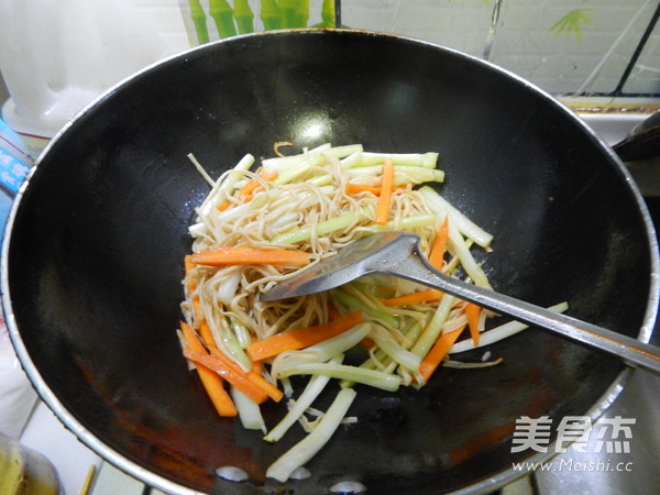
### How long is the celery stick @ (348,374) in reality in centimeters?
My estimate is 5.8 cm.

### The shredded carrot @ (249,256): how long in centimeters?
Roughly 6.2 cm at its longest.

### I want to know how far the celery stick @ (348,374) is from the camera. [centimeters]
Somewhere near 27.3 cm.

